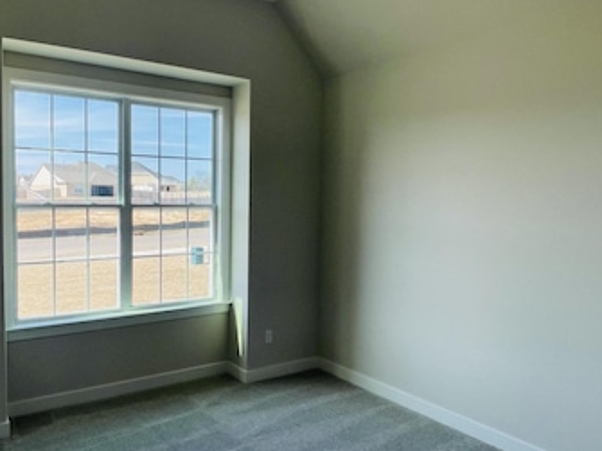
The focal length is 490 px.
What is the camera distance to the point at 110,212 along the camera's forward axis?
3.42 meters

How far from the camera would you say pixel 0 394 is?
2687mm

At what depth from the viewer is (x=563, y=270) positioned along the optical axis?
9.65ft

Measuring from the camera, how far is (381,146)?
3828mm

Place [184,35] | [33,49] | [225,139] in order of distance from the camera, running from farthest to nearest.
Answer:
[225,139], [184,35], [33,49]

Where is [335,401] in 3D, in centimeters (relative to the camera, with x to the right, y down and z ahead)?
(21, 128, 367)

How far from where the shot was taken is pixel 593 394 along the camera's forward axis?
284 cm

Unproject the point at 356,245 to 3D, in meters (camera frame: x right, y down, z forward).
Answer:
(0.40, 0.16, 4.05)

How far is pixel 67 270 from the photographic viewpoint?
127 inches

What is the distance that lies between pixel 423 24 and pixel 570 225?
153 cm

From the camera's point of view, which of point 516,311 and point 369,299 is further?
point 369,299

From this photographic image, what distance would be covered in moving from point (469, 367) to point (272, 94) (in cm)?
240

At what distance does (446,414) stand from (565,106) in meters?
2.01

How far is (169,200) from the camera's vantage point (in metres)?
3.74

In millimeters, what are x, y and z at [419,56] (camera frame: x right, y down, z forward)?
(778, -1171, 3574)

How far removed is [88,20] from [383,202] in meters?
2.41

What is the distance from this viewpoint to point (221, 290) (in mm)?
4035

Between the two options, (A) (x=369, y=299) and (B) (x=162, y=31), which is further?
(A) (x=369, y=299)

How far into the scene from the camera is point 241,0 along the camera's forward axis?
3649 mm

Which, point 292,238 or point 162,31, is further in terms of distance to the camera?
point 292,238

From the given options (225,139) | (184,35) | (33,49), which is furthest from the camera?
(225,139)

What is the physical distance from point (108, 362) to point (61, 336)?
1.33 feet

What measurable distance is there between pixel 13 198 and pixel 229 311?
6.22ft
